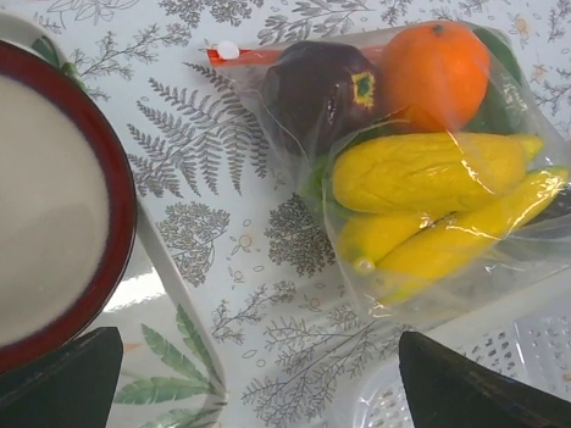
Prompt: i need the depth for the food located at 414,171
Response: 28.6 cm

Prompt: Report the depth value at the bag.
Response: 30.5 cm

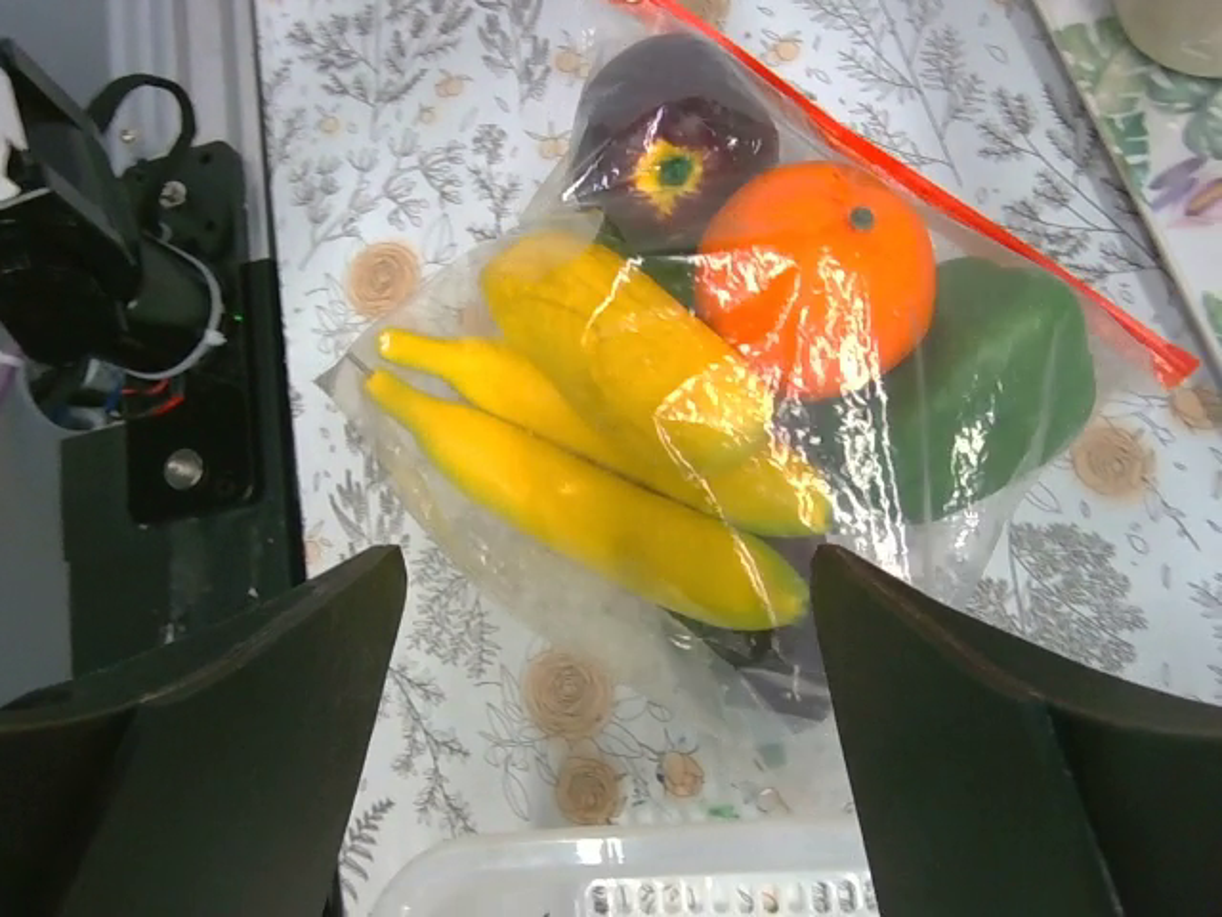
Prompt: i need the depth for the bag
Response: 21.9 cm

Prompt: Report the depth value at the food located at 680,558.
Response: 23.3 cm

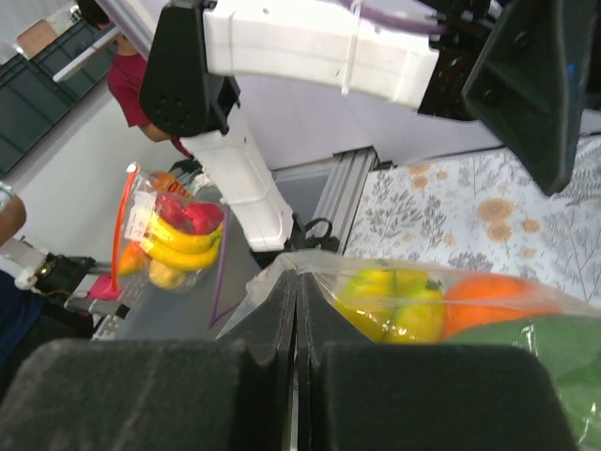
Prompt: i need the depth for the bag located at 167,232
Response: 73.6 cm

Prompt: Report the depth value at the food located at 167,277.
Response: 76.4 cm

